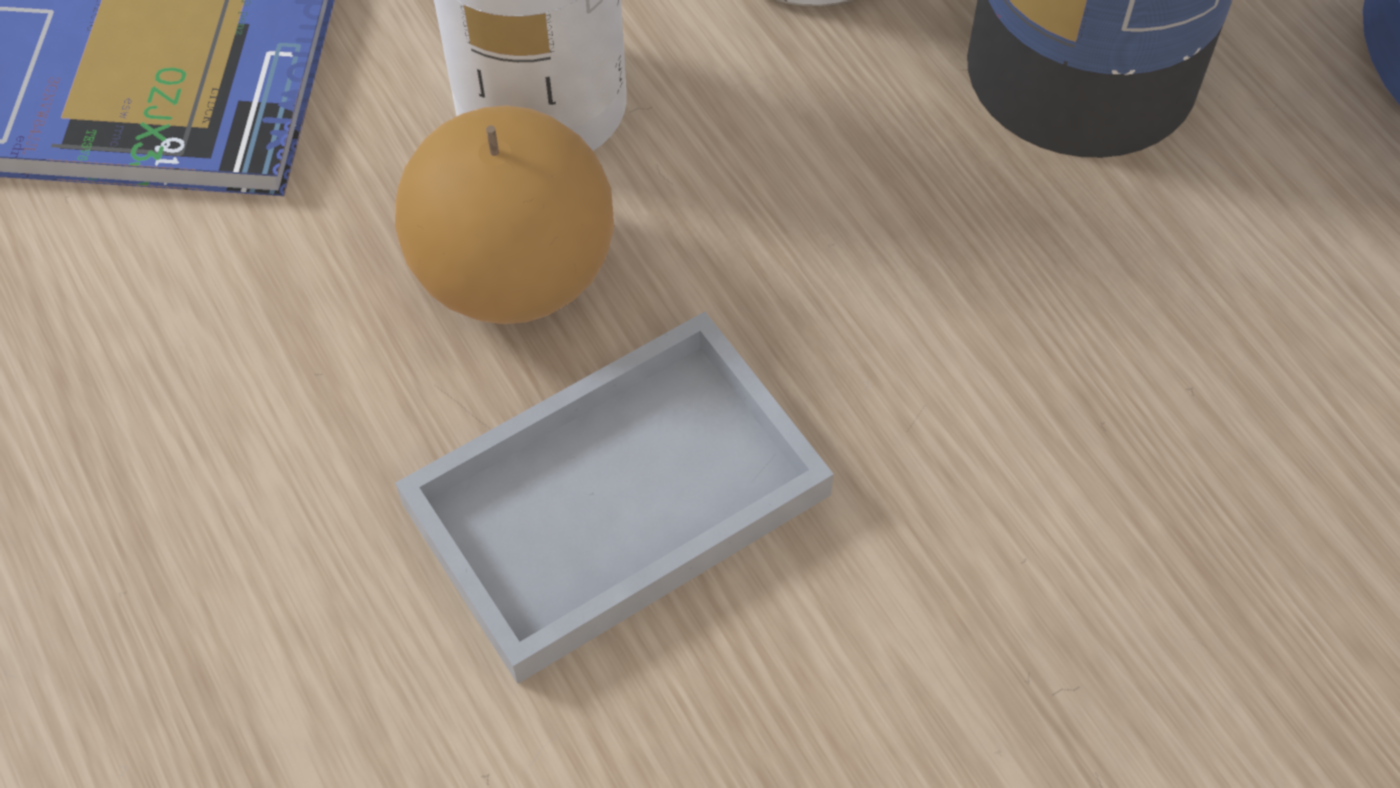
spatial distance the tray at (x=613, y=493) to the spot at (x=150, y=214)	0.178 m
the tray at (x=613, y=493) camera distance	0.495 m
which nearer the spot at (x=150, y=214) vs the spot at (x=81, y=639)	the spot at (x=81, y=639)
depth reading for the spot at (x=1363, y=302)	0.530 m
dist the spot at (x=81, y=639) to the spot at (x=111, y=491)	0.045 m
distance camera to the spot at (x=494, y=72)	0.522 m
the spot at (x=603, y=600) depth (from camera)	0.468 m
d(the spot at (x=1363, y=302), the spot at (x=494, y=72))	0.270 m
